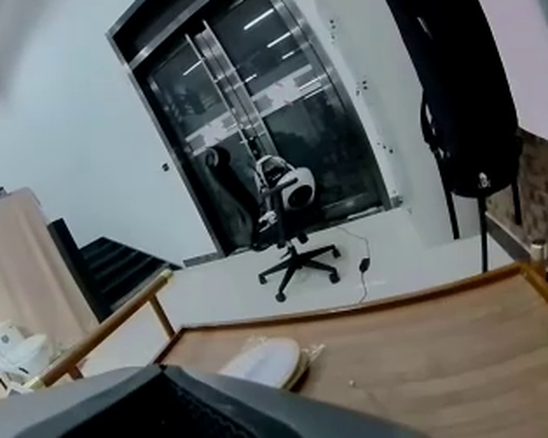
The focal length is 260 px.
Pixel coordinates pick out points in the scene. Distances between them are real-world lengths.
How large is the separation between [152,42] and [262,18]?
121.2 centimetres

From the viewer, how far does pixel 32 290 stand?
1.717 metres

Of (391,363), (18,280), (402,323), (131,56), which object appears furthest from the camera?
(131,56)

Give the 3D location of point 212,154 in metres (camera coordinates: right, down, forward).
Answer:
(-0.403, -0.448, 1.763)

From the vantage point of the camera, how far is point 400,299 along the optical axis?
0.416m

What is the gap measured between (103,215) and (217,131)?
81.68 inches

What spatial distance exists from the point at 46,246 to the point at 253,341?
265.7cm

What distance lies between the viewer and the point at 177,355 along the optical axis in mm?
460

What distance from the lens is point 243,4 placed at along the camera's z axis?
2.352 meters

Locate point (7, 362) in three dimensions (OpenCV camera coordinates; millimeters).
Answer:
(-1873, 1108, 1112)

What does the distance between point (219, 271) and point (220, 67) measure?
2.213 meters

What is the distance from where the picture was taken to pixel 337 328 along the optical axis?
0.417 metres

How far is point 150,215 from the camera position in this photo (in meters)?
3.151

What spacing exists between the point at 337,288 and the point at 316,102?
1.764m

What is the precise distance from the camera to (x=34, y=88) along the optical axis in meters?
2.679

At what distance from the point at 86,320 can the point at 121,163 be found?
6.634 ft

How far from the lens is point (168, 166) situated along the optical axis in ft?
9.486

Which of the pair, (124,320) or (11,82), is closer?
(124,320)

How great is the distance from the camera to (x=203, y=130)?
2.881m

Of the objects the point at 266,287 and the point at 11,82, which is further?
the point at 11,82

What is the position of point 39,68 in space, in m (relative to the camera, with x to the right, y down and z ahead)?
(-3.202, -2.394, 2.570)

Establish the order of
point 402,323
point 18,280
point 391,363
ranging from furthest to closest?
point 18,280 → point 402,323 → point 391,363
